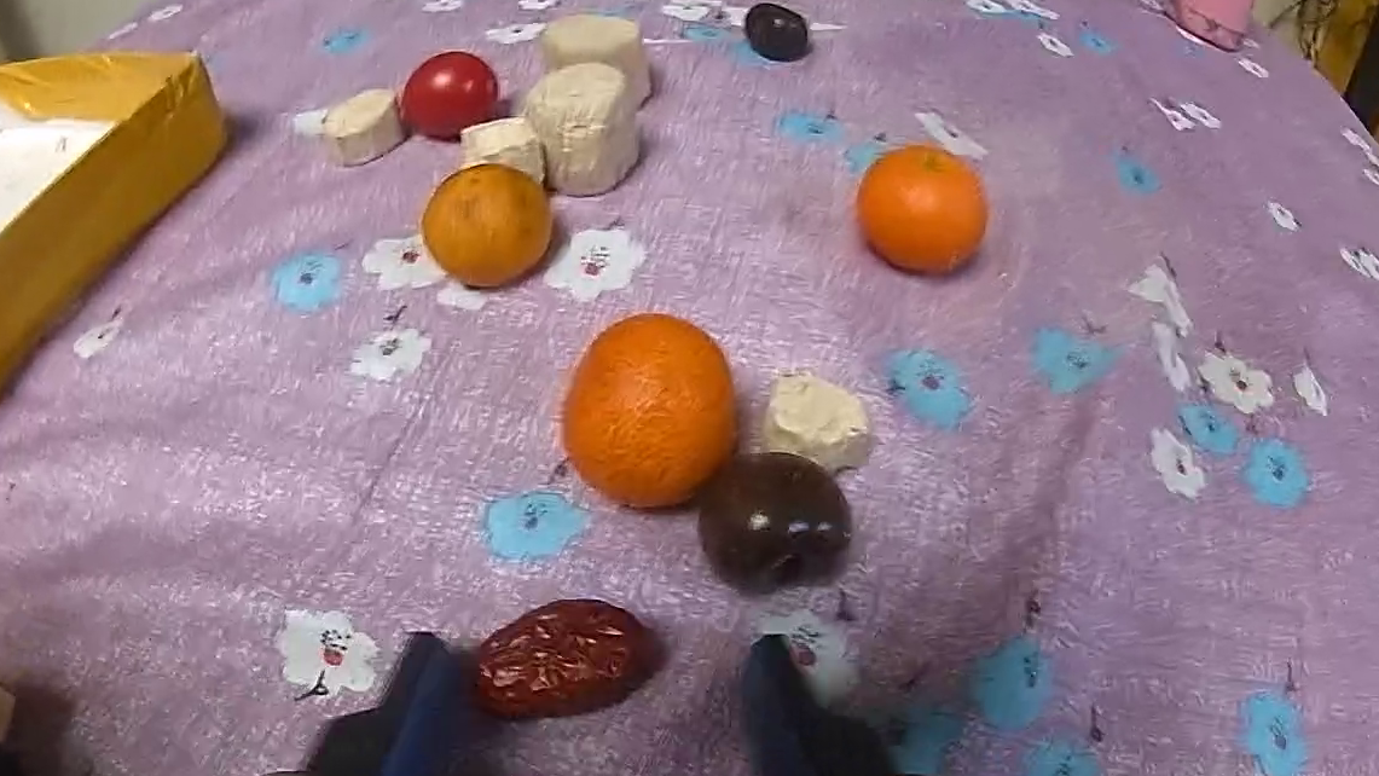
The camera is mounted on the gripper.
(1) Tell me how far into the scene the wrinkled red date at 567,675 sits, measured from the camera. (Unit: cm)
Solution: Estimated at 11cm.
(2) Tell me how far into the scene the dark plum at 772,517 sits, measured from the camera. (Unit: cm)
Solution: Estimated at 12cm.
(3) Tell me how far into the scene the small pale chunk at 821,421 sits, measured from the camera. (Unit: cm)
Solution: Estimated at 14cm.
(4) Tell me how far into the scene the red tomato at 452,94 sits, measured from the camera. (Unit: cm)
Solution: Estimated at 21cm.
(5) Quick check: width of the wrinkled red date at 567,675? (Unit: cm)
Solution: Maybe 2cm.
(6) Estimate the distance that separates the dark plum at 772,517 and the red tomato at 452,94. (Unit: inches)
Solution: Straight line: 7in.
